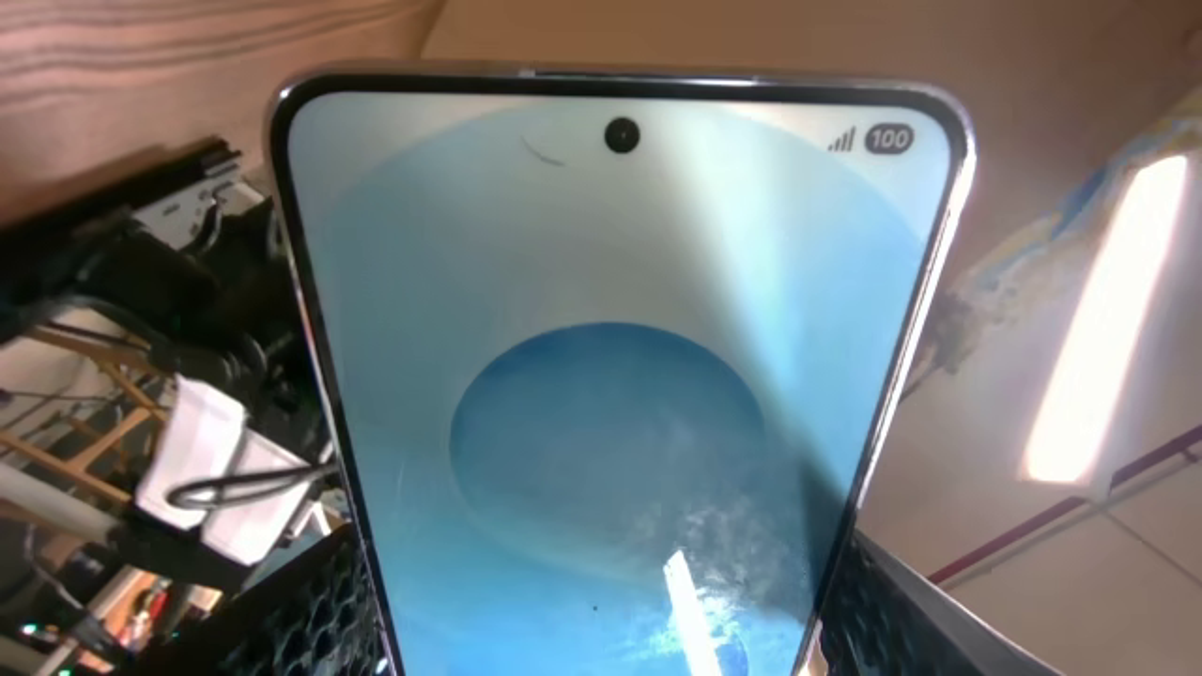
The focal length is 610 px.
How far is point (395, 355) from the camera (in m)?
0.069
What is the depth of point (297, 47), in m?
0.515
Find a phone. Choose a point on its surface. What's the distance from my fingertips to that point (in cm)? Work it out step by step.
Where the fingertips would meet: pixel (595, 554), depth ≈ 9.5 cm
Phone: pixel (615, 256), depth ≈ 6.4 cm
Ahead = object depth - fingertip depth = 6.4 - 9.5 = -3.1 cm
Right of the fingertips ≈ 0.2 cm
Down from the fingertips ≈ -4.2 cm
Distance = sqrt(ahead^2 + right^2 + down^2) = sqrt((-3.1)^2 + 0.2^2 + (-4.2)^2) = 5.2 cm
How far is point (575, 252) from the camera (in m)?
0.064
